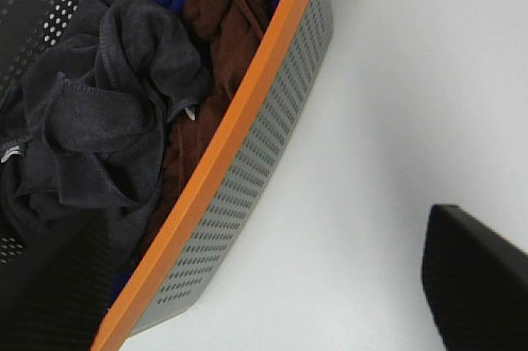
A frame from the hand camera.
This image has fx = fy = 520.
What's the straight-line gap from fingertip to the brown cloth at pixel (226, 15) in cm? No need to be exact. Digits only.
37

